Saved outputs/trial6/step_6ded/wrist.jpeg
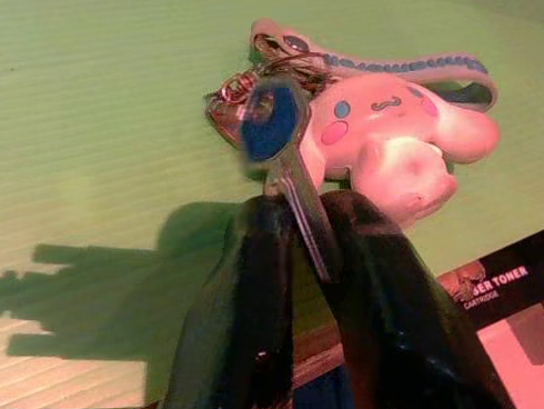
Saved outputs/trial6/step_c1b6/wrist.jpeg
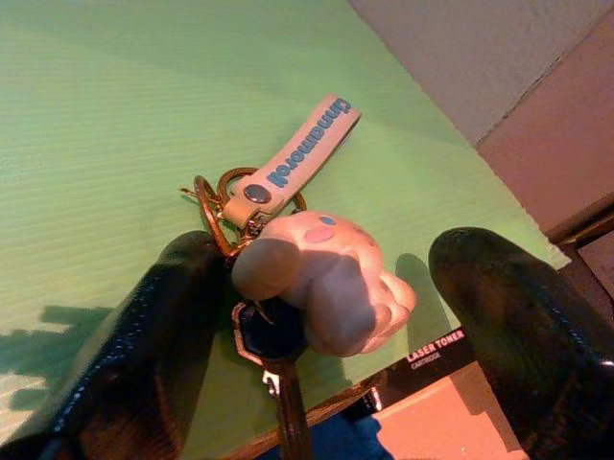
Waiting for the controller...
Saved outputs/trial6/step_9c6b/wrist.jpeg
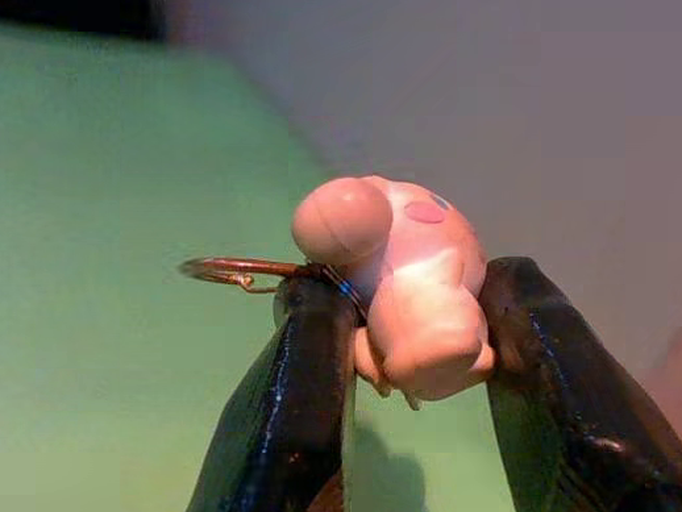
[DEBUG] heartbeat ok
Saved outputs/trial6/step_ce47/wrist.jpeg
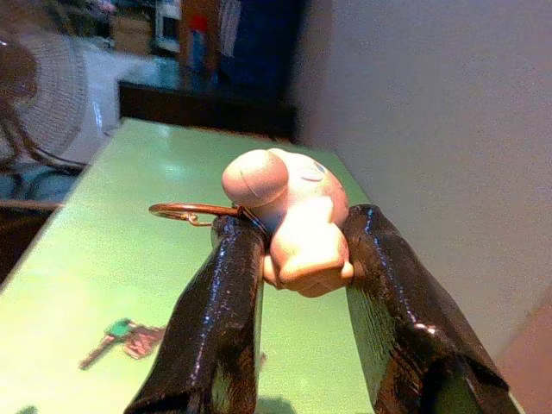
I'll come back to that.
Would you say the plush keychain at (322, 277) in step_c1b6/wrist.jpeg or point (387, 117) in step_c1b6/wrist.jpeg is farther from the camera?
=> The more distant is point (387, 117) in step_c1b6/wrist.jpeg.
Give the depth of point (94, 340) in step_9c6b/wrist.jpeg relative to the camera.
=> Depth: 20.9cm.
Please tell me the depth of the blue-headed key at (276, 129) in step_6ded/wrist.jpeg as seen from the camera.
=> Somewhere near 11.5cm.
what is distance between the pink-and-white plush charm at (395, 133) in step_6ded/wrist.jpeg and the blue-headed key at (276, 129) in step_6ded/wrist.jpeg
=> Looks like 3.1cm.
